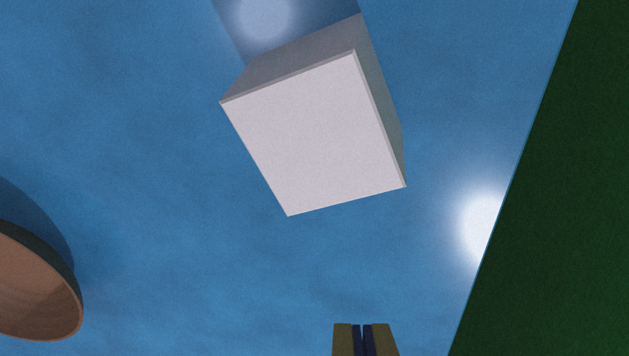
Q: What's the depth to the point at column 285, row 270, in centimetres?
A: 31.5 centimetres, roughly.
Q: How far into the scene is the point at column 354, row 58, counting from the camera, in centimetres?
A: I'd estimate 14.9 centimetres.
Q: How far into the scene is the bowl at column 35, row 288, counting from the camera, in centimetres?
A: Depth: 37.6 centimetres.
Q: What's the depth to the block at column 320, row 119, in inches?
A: Approximately 6.5 inches.
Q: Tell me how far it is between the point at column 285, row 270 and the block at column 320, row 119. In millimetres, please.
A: approx 181 millimetres
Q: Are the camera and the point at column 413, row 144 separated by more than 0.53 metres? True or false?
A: false
